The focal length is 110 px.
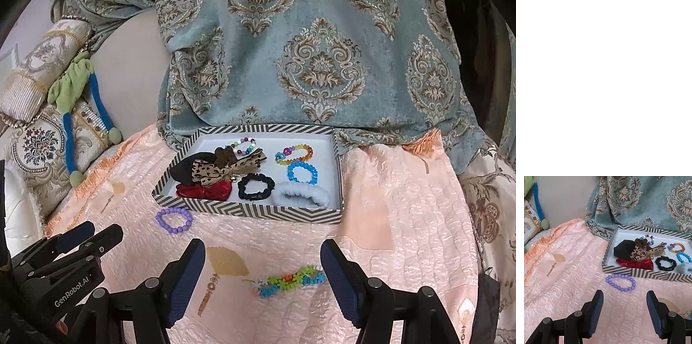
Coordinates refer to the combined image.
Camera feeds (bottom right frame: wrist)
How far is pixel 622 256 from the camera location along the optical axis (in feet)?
1.025

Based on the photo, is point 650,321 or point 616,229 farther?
point 616,229

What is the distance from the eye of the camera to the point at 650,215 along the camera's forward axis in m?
0.430

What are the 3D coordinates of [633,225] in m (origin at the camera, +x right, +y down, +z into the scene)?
(0.111, -0.155, 0.463)

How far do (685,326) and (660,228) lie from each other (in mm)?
447

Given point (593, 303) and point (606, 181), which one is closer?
point (593, 303)

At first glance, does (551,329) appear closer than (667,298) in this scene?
Yes

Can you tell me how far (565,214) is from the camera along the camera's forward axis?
2.003 ft

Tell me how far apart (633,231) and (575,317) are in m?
0.418

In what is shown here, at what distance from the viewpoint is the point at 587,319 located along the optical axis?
0.072 meters

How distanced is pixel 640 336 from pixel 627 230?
38.3 cm

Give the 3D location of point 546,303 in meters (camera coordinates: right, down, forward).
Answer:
(-0.149, 0.098, 0.217)

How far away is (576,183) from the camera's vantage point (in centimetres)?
47.6

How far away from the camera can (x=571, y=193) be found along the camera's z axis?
0.518 metres

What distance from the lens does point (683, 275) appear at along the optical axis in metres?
0.236

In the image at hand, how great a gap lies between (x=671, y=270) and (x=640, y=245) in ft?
0.429

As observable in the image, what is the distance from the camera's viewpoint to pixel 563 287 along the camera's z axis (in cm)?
25.2
